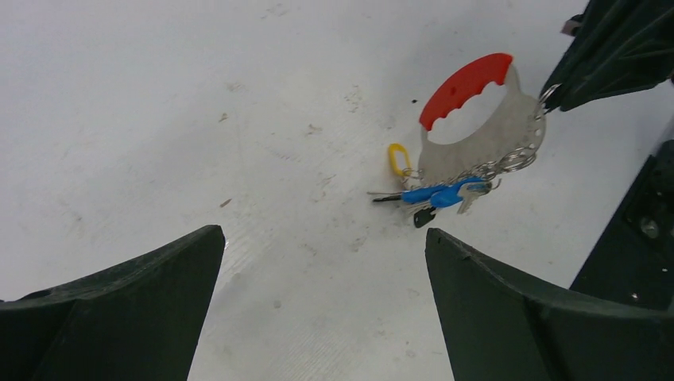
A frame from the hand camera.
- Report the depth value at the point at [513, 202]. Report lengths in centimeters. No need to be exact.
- Approximately 43 cm
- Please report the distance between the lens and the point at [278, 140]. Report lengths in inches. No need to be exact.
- Approximately 15 in
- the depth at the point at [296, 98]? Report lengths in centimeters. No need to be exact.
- Approximately 39 cm
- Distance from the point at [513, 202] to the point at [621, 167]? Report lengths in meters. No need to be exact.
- Approximately 0.22 m
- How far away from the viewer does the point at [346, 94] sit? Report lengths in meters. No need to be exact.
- Approximately 0.41 m
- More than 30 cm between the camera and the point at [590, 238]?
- Yes
